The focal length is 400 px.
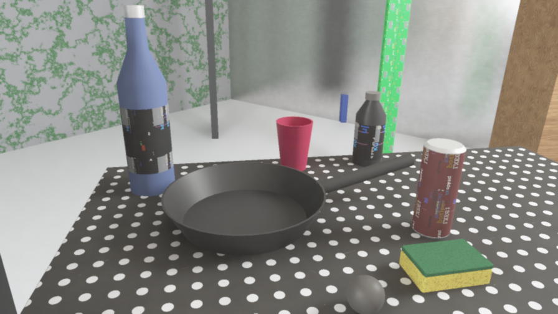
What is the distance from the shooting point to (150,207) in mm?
631

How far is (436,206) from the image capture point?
1.756 ft

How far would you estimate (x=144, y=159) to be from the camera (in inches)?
25.37

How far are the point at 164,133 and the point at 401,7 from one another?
5.441 feet

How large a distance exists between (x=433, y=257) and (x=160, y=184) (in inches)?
17.26

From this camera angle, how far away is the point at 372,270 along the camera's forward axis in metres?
0.489

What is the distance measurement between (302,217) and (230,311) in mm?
212

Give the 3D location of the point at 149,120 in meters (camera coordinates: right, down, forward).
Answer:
(-0.205, -0.058, 0.625)

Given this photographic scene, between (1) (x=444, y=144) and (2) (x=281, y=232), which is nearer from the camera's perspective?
(2) (x=281, y=232)

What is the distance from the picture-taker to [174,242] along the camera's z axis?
1.772 feet

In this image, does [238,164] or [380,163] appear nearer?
[380,163]

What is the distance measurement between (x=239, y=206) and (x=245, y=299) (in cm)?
21.0

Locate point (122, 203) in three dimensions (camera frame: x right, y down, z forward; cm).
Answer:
(-25.4, 7.5, 64.4)

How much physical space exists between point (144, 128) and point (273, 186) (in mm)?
232

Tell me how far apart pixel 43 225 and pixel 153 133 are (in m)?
1.549

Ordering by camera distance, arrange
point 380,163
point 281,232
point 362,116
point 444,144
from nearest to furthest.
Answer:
point 281,232, point 444,144, point 380,163, point 362,116

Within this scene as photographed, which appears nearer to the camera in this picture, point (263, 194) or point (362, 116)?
point (263, 194)

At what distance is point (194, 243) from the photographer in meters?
0.530

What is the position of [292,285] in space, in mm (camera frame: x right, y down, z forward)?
(16, 150, 460)

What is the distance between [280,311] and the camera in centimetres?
42.2

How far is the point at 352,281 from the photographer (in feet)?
1.369

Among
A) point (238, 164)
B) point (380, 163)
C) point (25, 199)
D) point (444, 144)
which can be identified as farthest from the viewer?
point (25, 199)

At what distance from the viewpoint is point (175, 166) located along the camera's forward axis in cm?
79.5
